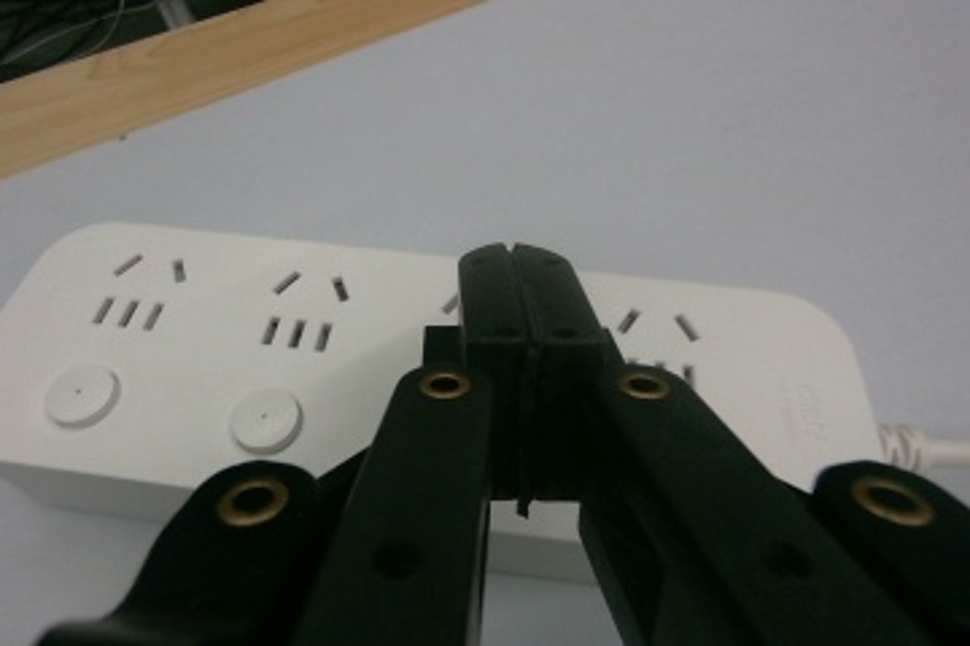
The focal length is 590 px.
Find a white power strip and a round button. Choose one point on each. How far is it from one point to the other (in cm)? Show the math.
White power strip: at (189, 353), depth ≈ 13.4 cm
Round button: at (268, 413), depth ≈ 12.4 cm
Difference in the image plane ≈ 2.5 cm
Depth difference = 13.4 − 12.4 = 1.0 cm
Straight-line distance = √(difference in the image plane² + depth difference²) = √(2.5² + 1.0²) = 2.7 cm
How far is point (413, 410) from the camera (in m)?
0.072
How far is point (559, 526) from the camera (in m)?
0.102
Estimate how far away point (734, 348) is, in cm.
13.5
